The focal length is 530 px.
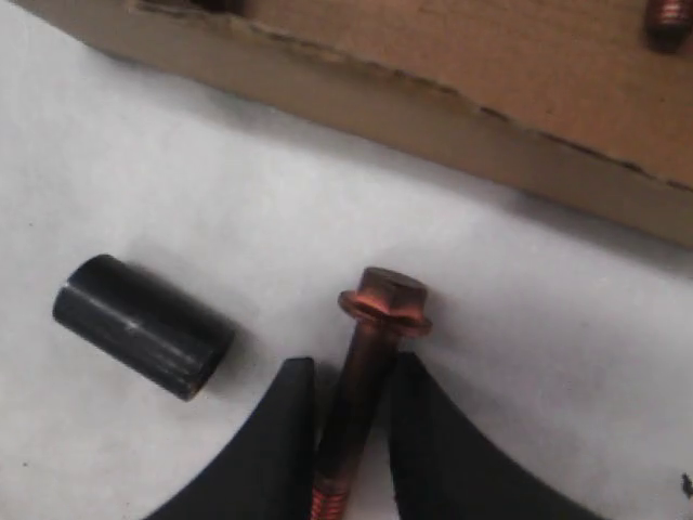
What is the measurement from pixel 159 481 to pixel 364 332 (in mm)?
65

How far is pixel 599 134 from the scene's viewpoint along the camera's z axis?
0.116m

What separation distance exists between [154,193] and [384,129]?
2.23 inches

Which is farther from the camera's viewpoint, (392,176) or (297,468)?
(392,176)

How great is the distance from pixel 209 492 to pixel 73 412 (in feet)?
0.235

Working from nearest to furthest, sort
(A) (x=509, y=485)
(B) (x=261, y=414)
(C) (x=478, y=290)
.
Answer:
(A) (x=509, y=485) → (B) (x=261, y=414) → (C) (x=478, y=290)

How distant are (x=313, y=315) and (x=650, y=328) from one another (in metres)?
0.075

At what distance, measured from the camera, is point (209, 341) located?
11.3 cm

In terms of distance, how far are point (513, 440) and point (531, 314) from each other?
29 millimetres

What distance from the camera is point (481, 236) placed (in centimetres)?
12.0

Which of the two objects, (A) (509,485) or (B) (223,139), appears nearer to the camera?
(A) (509,485)

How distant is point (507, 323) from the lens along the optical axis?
0.120 m

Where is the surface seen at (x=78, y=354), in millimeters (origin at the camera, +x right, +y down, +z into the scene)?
(-64, 28, 126)

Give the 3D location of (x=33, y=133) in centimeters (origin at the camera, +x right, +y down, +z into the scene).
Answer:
(-7.4, -2.4, 12.4)

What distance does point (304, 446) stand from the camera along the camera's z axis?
0.306ft

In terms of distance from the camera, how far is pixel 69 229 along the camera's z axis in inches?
4.91

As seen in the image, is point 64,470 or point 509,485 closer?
point 509,485

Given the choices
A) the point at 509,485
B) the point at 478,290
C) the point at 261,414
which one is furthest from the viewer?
the point at 478,290

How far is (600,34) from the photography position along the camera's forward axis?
0.376 feet

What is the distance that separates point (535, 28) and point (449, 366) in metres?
0.077

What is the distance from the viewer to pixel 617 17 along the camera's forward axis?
4.50 inches

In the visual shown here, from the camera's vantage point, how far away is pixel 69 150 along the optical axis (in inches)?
4.87

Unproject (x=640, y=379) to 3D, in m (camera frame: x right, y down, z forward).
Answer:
(0.064, 0.032, 0.119)
